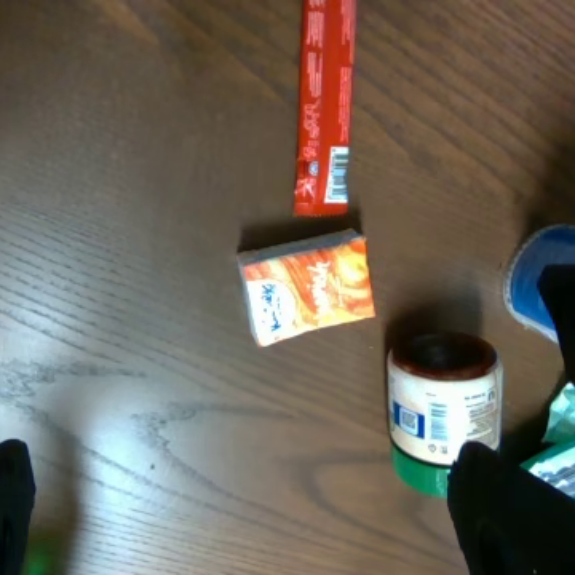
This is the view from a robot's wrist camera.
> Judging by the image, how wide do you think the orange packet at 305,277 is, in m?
0.071 m
